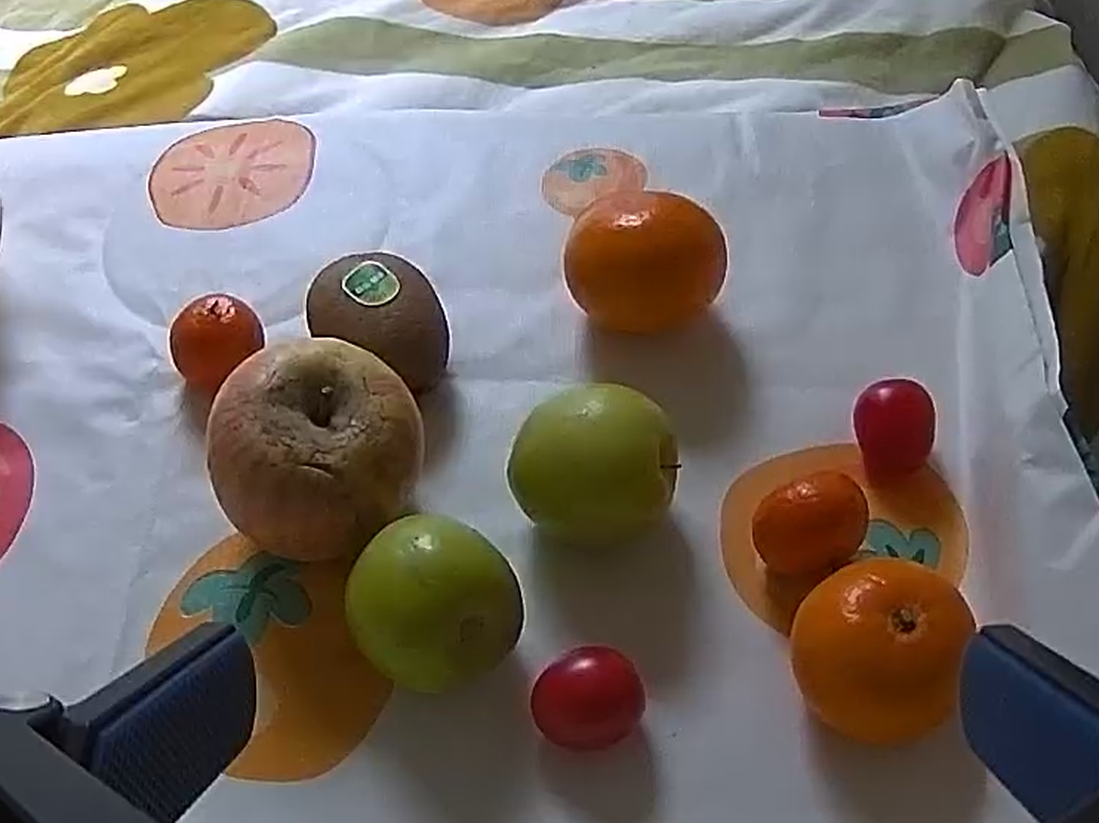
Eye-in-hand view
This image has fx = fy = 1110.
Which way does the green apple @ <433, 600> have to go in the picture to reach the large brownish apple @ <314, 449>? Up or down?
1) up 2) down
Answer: 1
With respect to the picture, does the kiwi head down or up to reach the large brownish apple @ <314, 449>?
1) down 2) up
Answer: 1
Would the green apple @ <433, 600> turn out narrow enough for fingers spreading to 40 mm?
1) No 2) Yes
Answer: 1
